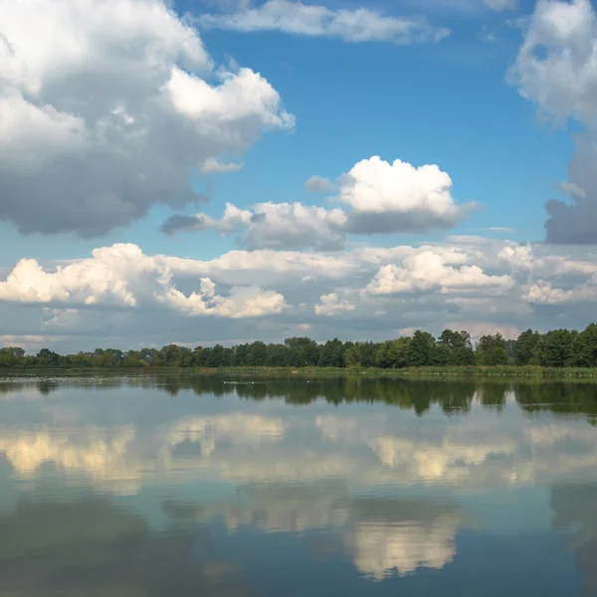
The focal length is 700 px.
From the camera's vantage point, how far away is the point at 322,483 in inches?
941

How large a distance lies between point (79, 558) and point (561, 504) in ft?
45.2

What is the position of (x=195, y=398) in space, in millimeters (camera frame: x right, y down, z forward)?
(-10650, 10342, 72438)

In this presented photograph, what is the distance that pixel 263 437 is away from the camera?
122 ft

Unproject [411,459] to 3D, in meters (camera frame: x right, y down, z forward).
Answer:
(4.70, 6.69, 29.17)

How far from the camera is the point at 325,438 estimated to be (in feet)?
120

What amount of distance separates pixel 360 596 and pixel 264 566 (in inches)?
101

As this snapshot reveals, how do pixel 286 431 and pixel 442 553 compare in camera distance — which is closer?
pixel 442 553

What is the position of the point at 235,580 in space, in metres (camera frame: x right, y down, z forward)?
(-1.29, 5.78, 14.34)

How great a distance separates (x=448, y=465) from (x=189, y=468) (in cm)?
1017

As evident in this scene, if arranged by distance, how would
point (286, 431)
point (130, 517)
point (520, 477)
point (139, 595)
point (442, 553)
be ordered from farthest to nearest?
point (286, 431) → point (520, 477) → point (130, 517) → point (442, 553) → point (139, 595)

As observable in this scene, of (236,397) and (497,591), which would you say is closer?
(497,591)

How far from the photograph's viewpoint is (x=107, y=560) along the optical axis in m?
15.5

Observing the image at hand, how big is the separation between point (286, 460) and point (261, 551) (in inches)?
514

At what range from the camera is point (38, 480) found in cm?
2498

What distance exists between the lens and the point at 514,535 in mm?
17516

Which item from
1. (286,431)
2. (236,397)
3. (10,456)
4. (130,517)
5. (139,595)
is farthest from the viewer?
(236,397)

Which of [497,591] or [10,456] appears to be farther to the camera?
[10,456]

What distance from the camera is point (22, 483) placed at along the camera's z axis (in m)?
24.4

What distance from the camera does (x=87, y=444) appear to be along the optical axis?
34312mm

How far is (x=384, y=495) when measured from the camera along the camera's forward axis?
21.9m

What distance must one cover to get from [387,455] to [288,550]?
14863 mm

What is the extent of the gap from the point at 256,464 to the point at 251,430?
41.0 feet
